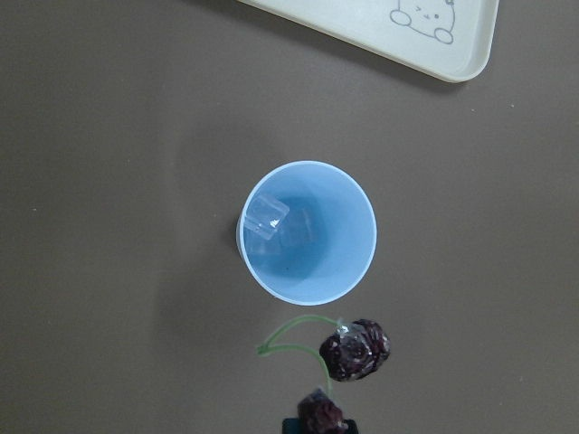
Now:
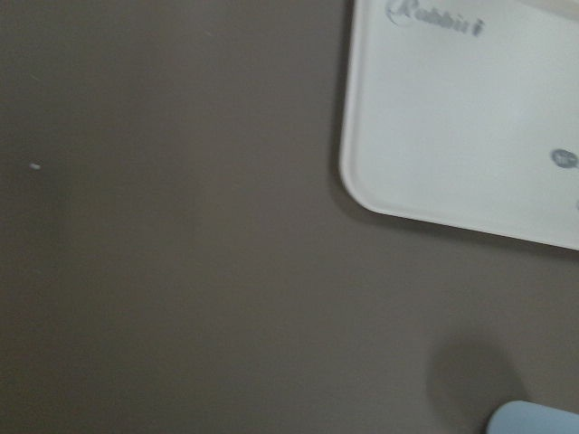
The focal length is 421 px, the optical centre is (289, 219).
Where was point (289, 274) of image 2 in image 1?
[25, 14]
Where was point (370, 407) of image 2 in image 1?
[110, 177]
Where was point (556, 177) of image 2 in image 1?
out of view
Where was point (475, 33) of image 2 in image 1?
out of view
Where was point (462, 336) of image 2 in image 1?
[236, 123]
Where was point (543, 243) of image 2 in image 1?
[345, 45]
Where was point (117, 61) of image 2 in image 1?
out of view
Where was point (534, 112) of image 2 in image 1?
out of view
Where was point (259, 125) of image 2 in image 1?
out of view
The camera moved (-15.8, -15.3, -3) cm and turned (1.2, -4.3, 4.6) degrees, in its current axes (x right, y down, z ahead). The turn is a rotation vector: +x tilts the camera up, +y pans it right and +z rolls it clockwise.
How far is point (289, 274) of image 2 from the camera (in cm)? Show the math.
Match in image 1: (25, 14)
Lens distortion: small
With the camera's turn undone = (25, 14) rotated by (-1.2, 4.3, -4.6) degrees = (55, 53)
Parallax in x = 55 - 289 = -234 px
Pixels from centre = 55 - 289 = -234 px
Depth = (focal length * move right - pixels from centre * move ahead) / parallax = (421 * (-15.8) - (-234) * (-3)) / (-234) = (-6651.8 - 702) / (-234) = -7353.8 / (-234) = 31.4 cm
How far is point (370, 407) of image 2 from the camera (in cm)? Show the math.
Match in image 1: (110, 177)
Lens distortion: small
With the camera's turn undone = (110, 177) rotated by (-1.2, 4.3, -4.6) degrees = (144, 200)
Parallax in x = 144 - 370 = -226 px
Pixels from centre = 144 - 289 = -145 px
Depth = (focal length * move right - pixels from centre * move ahead) / parallax = (421 * (-15.8) - (-145) * (-3)) / (-226) = (-6651.8 - 435) / (-226) = -7086.8 / (-226) = 31.4 cm
